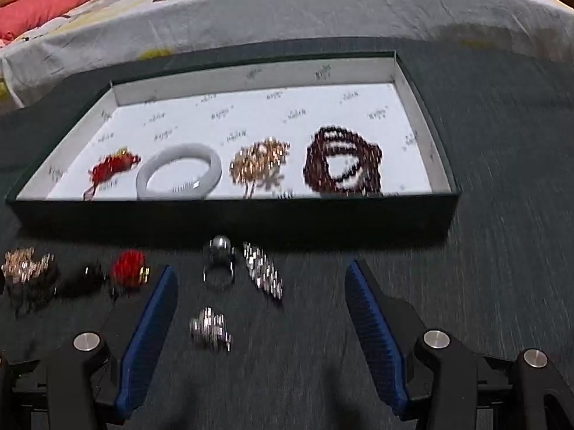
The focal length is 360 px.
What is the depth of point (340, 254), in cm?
19.7
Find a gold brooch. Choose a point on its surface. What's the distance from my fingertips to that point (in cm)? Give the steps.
Where the fingertips would meet: at (265, 280), depth ≈ 12.9 cm
Gold brooch: at (258, 163), depth ≈ 26.4 cm
Forward = object depth − fingertip depth = 26.4 − 12.9 = 13.5 cm
Right of the fingertips ≈ -0.4 cm
Down from the fingertips ≈ -5.0 cm
Distance = √(forward² + right² + down²) = √(13.5² + (-0.4)² + (-5.0)²) = 14.4 cm
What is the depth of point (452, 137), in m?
0.263
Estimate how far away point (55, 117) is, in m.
0.431
